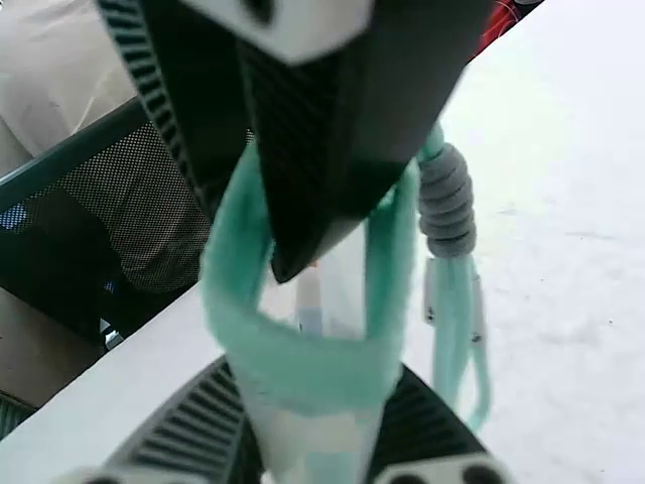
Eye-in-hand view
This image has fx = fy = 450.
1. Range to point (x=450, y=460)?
81mm.
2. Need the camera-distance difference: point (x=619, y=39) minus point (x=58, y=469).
72mm.
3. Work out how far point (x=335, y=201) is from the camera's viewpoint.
65mm.
